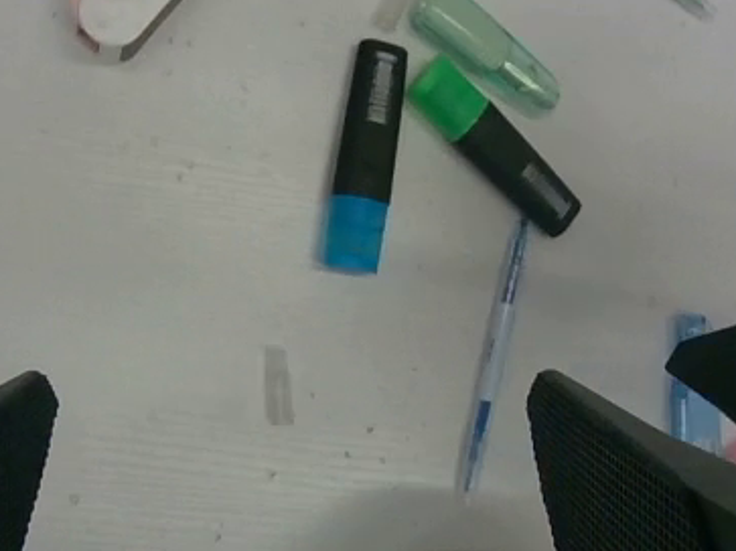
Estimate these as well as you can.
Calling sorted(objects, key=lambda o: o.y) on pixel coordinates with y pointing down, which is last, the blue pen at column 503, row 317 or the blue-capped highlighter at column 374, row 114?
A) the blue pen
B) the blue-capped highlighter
A) the blue pen
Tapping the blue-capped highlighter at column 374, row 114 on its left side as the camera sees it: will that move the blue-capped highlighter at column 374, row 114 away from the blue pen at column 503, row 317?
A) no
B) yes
A) no
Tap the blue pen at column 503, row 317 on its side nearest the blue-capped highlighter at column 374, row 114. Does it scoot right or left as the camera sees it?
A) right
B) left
A) right
